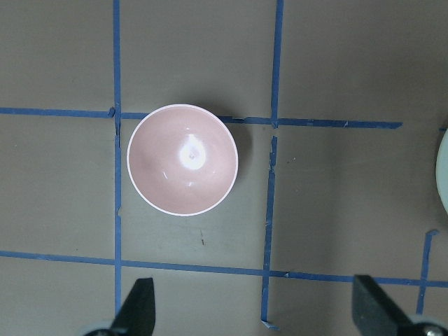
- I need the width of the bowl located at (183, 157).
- roughly 14.9 centimeters
